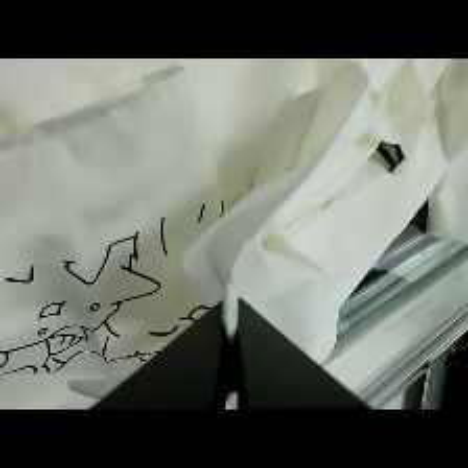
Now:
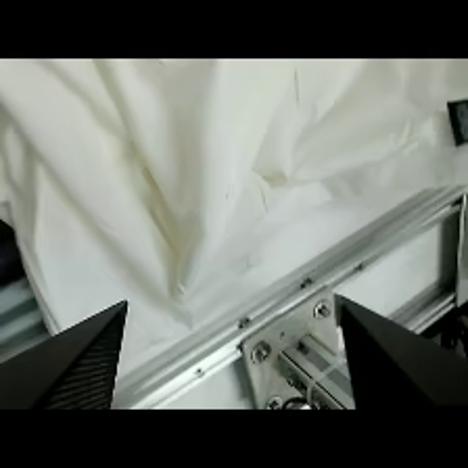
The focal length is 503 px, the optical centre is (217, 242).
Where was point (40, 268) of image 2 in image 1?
out of view
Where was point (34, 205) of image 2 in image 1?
out of view
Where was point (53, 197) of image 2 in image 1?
out of view
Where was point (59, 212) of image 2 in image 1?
out of view
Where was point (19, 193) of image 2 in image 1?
out of view
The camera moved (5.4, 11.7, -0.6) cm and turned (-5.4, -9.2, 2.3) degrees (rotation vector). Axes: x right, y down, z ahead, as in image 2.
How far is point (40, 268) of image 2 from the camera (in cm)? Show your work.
In image 1: out of view, so can't triangulate
Estimated depth ≈ 26.3 cm
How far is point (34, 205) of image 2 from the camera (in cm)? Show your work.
In image 1: out of view, so can't triangulate
Estimated depth ≈ 24.8 cm
